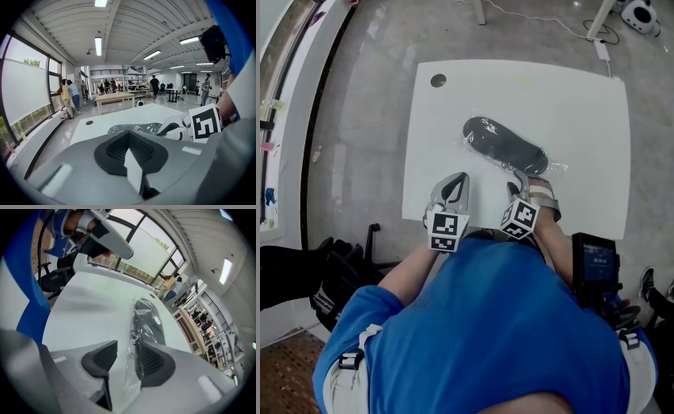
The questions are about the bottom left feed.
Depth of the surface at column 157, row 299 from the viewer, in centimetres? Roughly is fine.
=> 44 centimetres.
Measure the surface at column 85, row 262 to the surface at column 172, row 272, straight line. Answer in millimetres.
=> 3582 millimetres.
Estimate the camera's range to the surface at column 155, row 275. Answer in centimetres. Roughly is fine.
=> 226 centimetres.
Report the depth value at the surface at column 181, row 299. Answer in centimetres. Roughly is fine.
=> 314 centimetres.
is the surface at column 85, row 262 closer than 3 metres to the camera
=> Yes.
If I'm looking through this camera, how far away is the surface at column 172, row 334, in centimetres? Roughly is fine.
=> 24 centimetres.
